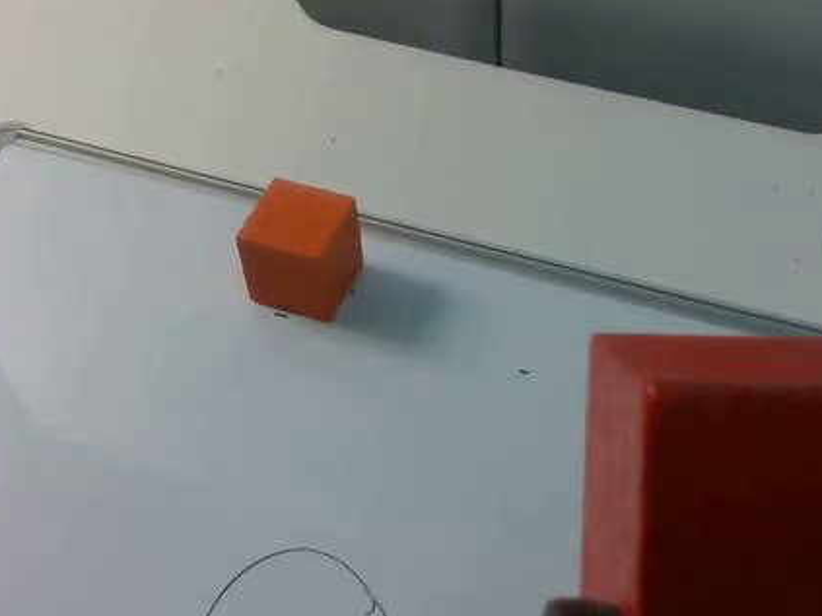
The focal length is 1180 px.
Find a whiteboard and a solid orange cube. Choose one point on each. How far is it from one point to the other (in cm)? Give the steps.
Whiteboard: at (57, 432), depth ≈ 61.0 cm
Solid orange cube: at (300, 239), depth ≈ 61.3 cm
Gap in the image plane ≈ 15.9 cm
Depth gap = 61.3 - 61.0 = 0.3 cm
Straight-line distance = √(gap in the image plane² + depth gap²) = √(15.9² + 0.3²) = 15.9 cm
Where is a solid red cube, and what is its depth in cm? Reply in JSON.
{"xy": [809, 545], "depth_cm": 10.0}
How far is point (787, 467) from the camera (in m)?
0.10
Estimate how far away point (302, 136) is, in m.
0.75
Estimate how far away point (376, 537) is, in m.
0.56
